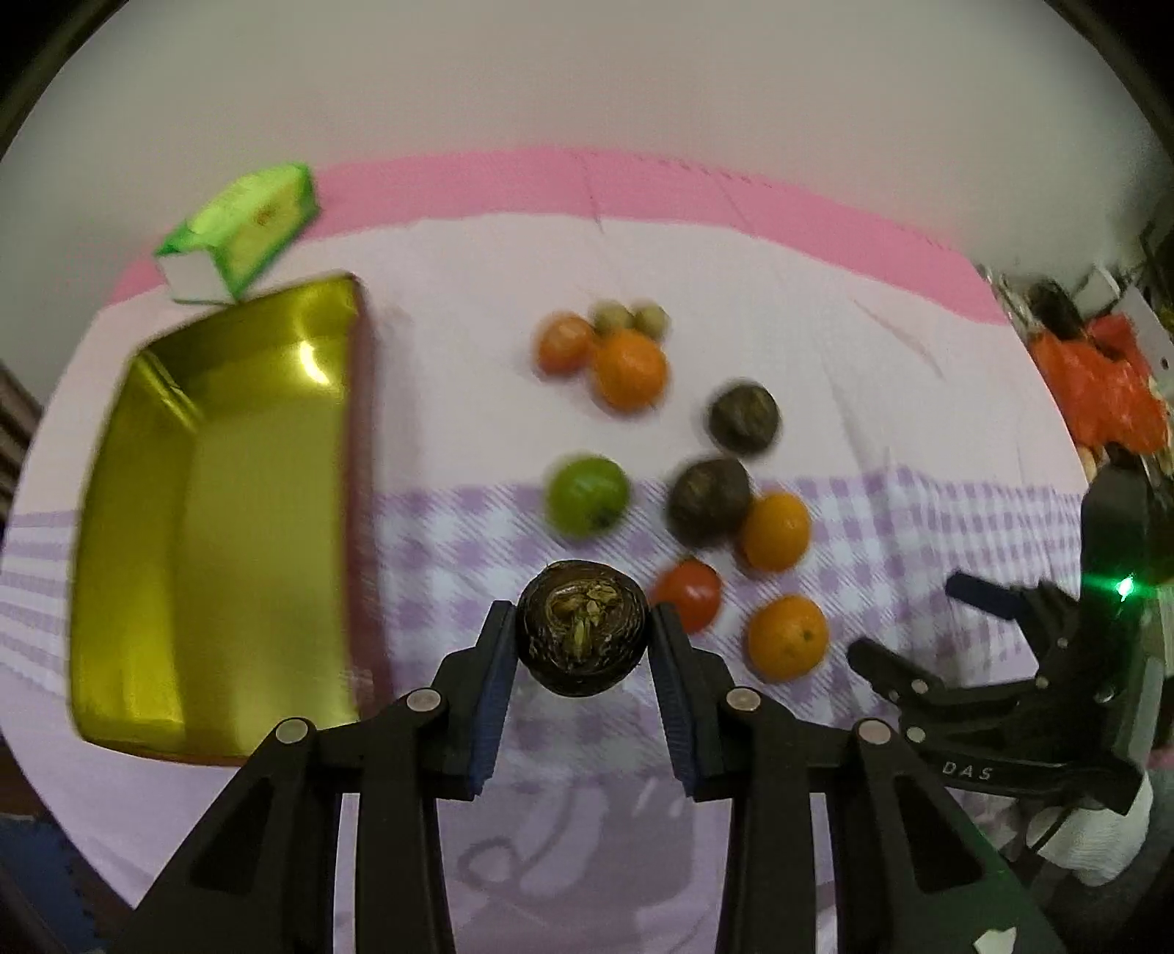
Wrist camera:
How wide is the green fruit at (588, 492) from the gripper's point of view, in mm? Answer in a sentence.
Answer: The green fruit at (588, 492) is approximately 34 millimeters in width.
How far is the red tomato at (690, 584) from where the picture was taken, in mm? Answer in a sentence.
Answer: Along the camera's viewing axis, the red tomato at (690, 584) is 178 millimeters out.
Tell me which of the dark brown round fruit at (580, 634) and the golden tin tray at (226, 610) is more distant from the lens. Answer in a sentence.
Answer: Of the two, the dark brown round fruit at (580, 634) and the golden tin tray at (226, 610), the farther is the golden tin tray.
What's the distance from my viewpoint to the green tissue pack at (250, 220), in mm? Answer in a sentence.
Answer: Along the camera's viewing axis, the green tissue pack at (250, 220) is 228 millimeters out.
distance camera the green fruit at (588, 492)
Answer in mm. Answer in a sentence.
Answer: The depth of the green fruit at (588, 492) is 183 millimeters.
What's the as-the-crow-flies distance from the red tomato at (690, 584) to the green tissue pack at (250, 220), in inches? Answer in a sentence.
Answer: The green tissue pack at (250, 220) lies at a distance from the red tomato at (690, 584) of about 15.6 inches.
